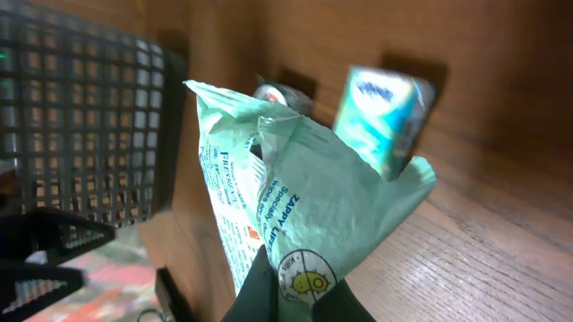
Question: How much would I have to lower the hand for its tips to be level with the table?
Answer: ~0.140 m

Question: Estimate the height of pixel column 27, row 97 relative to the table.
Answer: ~0.216 m

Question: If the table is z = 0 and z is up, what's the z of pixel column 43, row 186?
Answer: ~0.204 m

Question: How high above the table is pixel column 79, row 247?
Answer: ~0.174 m

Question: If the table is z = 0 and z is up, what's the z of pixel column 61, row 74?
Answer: ~0.180 m

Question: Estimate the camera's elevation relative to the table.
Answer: ~0.199 m

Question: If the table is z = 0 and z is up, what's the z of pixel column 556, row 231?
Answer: ~0.000 m

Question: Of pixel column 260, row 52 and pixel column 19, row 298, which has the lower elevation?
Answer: pixel column 260, row 52

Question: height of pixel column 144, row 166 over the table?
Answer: ~0.062 m

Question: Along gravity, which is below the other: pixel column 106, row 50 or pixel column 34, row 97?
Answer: pixel column 106, row 50

